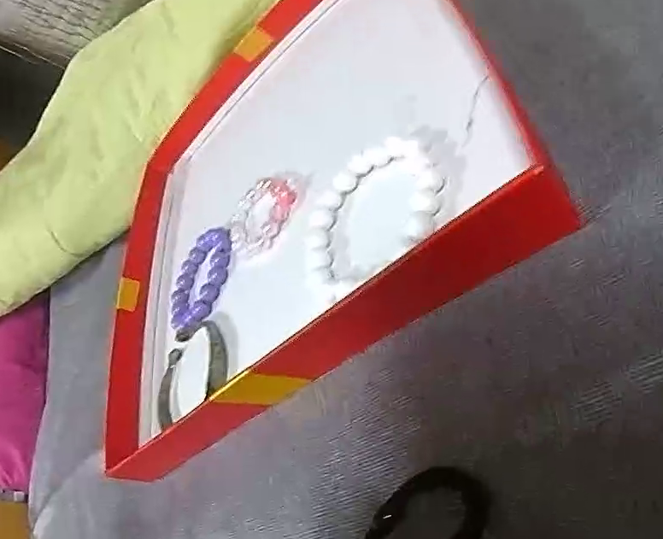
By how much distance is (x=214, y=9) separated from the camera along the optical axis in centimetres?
36.3

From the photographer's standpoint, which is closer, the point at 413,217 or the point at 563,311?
the point at 563,311

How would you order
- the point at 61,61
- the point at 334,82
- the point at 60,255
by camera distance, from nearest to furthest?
the point at 334,82 < the point at 60,255 < the point at 61,61

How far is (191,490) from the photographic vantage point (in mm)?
234

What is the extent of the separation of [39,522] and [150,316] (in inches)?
12.47

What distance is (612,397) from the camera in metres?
0.11

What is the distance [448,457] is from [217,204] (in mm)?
236

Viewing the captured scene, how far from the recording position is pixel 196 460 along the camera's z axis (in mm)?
239

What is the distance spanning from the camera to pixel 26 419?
0.54m

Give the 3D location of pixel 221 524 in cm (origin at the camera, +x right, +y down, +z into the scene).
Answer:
(-5.0, 10.7, 20.5)

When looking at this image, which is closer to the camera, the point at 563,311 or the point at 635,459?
the point at 635,459

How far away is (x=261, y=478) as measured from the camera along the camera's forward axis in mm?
195

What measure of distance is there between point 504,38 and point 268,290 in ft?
0.50

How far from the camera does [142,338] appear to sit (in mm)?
330

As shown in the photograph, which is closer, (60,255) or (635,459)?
(635,459)

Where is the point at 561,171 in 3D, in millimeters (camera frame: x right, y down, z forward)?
(69, -34, 151)

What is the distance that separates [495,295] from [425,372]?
3.2 cm

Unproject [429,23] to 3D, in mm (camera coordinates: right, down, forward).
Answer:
(42, -122, 233)

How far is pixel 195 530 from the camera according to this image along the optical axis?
0.720 feet

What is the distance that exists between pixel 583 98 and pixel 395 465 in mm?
136

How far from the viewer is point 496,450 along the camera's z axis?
4.99 inches

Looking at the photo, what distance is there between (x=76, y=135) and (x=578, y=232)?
1.544 feet

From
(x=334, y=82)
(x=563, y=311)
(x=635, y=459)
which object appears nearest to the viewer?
(x=635, y=459)
